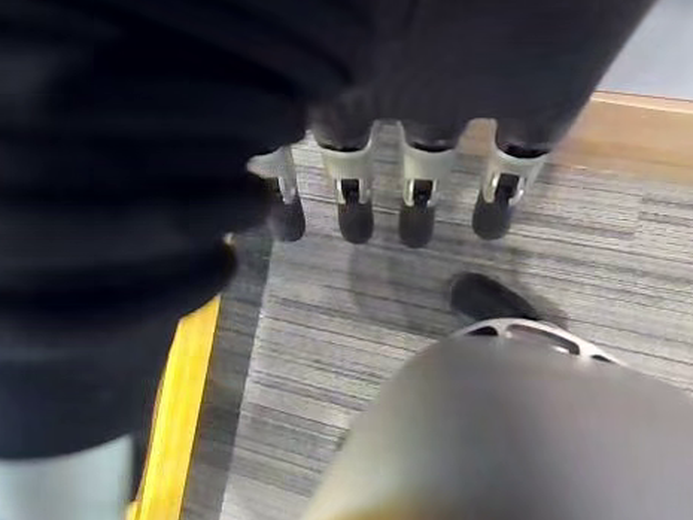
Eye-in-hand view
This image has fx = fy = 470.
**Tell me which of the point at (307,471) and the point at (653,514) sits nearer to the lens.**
point at (653,514)

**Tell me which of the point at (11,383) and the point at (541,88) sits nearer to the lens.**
point at (11,383)

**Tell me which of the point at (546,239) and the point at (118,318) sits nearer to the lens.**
point at (118,318)

